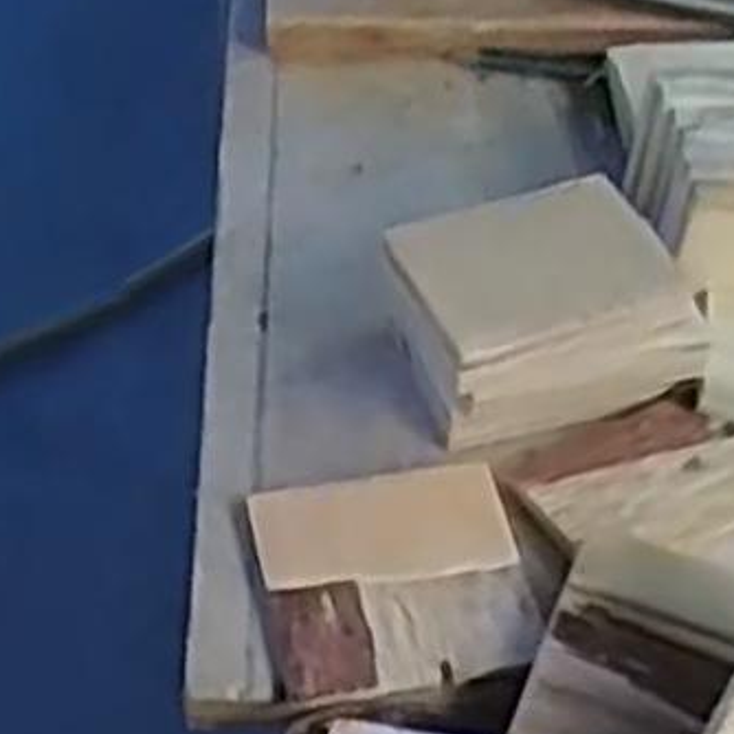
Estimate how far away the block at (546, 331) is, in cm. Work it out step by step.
Edges: (412, 365), (692, 289)
True size: about 10.6 cm
Apparent size = sqrt((692 - 412)^2 + (365 - 289)^2) = 290 px
Focal length: about 1660 px
Distance = focal length * true size / apparent size = 1660 * 10.6 / 290 = 60.7 cm
